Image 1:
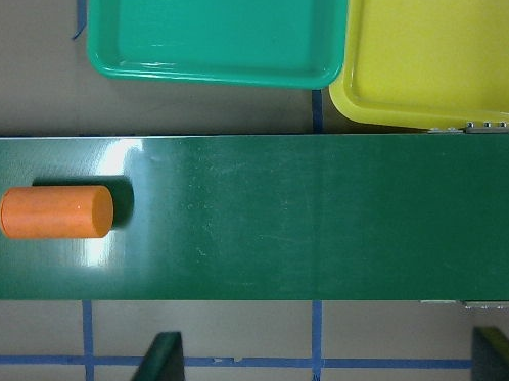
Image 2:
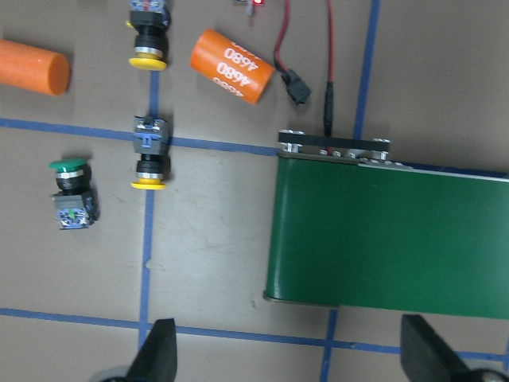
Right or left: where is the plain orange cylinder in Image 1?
Left.
